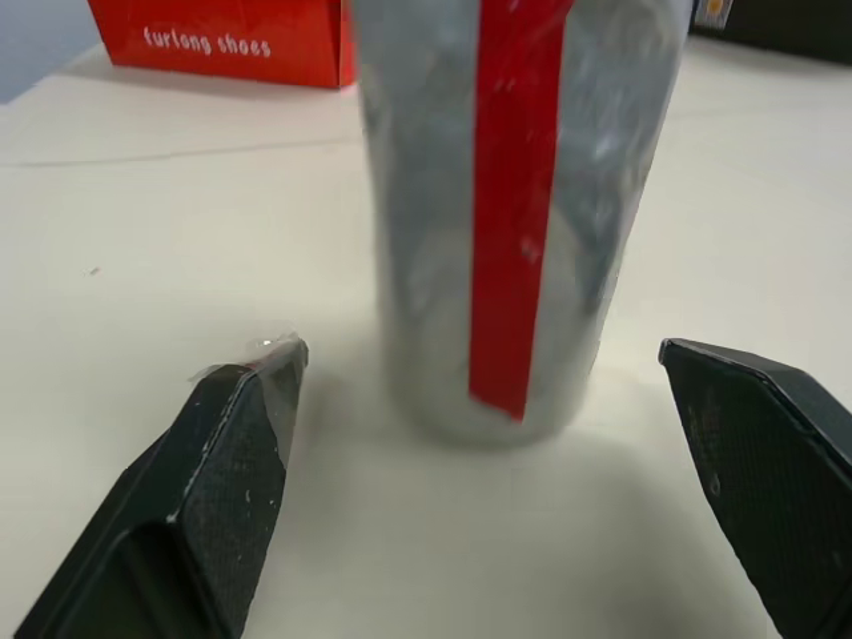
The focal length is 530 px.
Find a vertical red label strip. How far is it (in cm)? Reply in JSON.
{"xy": [507, 316], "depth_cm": 8.4}
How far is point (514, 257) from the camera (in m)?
0.078
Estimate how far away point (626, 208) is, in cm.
7.8
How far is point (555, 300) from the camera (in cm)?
8.4
